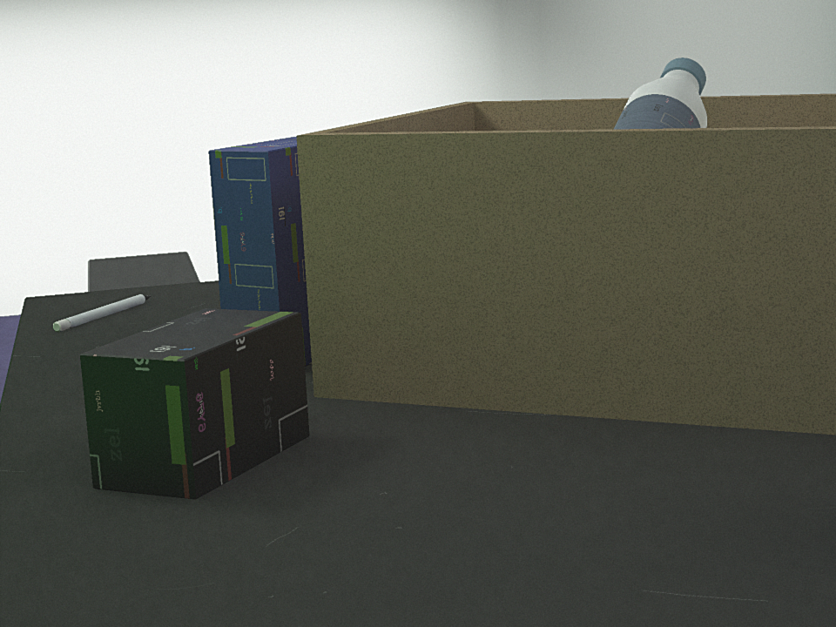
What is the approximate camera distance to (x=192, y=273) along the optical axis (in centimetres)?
285.8

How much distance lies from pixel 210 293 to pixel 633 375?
58.6cm

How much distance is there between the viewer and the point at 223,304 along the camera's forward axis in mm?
1096

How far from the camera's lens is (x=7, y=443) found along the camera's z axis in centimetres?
93.7

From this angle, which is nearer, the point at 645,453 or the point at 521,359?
the point at 645,453

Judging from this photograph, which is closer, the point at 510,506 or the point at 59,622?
the point at 59,622

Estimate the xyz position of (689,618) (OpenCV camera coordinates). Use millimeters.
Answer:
(109, 123, 624)

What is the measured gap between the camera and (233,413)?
839 mm

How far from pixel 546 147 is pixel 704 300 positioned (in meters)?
0.128

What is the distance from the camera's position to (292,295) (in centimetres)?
107.7

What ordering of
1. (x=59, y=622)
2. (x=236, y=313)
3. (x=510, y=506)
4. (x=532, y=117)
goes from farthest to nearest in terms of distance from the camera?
1. (x=532, y=117)
2. (x=236, y=313)
3. (x=510, y=506)
4. (x=59, y=622)

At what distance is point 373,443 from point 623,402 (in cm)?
15.0

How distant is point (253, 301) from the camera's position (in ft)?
3.539

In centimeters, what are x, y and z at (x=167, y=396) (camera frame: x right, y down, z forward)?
(-13.0, 4.3, 80.3)

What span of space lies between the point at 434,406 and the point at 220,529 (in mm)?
240

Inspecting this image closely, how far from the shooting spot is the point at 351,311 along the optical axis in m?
0.983

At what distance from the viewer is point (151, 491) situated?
0.820 m
